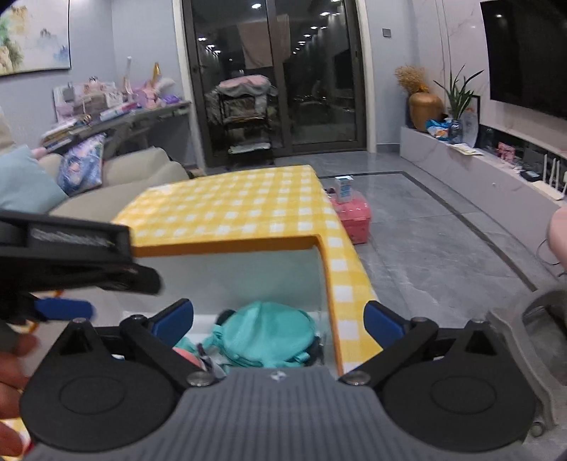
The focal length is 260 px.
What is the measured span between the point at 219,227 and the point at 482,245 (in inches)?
47.50

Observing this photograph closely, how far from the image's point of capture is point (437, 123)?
169.6 cm

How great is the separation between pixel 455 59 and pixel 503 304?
1.836 metres

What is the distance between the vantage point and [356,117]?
2454 mm

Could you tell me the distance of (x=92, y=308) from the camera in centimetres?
18.3

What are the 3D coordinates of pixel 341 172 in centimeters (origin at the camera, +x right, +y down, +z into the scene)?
(49.5, -53.1, 204.2)

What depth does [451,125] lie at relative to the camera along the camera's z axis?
1509mm

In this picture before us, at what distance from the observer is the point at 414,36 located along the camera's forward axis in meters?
1.794

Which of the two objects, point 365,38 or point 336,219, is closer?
point 336,219

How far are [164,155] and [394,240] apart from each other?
4.142ft

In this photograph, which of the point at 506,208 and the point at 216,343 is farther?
the point at 506,208

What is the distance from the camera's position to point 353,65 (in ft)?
7.055

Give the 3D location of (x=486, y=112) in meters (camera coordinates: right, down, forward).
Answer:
(1.425, -0.878, 1.260)

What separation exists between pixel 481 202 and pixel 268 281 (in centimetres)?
161.2

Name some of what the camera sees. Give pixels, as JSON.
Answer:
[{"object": "glass doors", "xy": [273, 75]}]

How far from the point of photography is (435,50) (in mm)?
1554

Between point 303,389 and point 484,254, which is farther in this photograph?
point 484,254

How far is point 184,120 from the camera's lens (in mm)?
2263
